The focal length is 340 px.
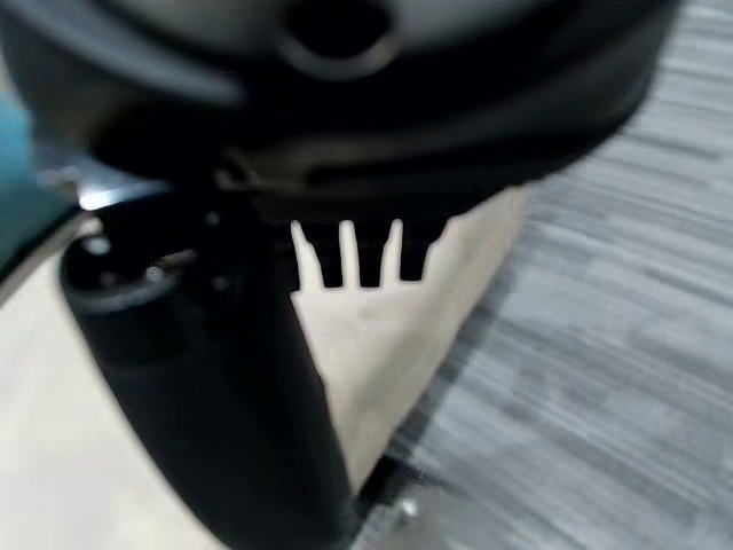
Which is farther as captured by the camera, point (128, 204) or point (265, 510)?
point (265, 510)

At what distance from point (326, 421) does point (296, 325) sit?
0.026m

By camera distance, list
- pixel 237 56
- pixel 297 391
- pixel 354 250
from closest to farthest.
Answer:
pixel 237 56 → pixel 297 391 → pixel 354 250

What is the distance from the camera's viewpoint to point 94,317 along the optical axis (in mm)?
49

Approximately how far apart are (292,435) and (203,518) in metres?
0.027

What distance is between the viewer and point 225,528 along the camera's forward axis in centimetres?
7.5

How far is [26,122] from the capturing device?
32.3 cm

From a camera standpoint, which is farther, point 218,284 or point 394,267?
point 394,267

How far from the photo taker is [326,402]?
80mm

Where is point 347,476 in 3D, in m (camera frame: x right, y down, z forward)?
(-0.005, 0.051, 0.093)

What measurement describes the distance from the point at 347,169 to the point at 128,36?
31 millimetres

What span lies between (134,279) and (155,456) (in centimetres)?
3.4

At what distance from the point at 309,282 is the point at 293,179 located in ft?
0.694

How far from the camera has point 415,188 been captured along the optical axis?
63mm

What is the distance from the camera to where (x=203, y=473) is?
0.066m

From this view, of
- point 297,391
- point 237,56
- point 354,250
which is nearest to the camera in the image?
point 237,56

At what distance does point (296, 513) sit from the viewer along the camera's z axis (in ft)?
0.261

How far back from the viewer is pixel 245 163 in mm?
53

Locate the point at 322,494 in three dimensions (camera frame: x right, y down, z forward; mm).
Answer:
(-10, 49, 82)

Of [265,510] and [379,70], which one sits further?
[265,510]

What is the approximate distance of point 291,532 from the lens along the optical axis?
8.2 cm

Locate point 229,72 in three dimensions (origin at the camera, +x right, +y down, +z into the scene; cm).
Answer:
(-1.7, -2.7, 4.3)

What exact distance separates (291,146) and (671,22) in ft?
0.191
